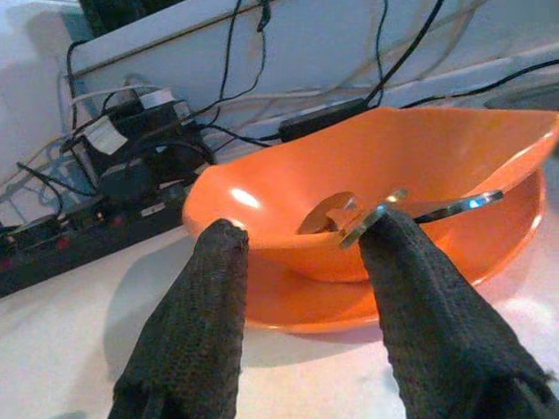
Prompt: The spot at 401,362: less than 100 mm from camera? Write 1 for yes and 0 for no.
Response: 1

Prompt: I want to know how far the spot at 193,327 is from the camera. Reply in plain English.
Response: It's about 62 mm away.

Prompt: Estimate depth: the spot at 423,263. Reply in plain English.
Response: Somewhere near 71 mm.

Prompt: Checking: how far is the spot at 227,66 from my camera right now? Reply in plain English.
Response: About 557 mm from the camera.

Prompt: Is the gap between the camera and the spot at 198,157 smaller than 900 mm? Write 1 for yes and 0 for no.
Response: 1

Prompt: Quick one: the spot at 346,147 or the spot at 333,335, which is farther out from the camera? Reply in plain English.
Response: The spot at 346,147 is further.

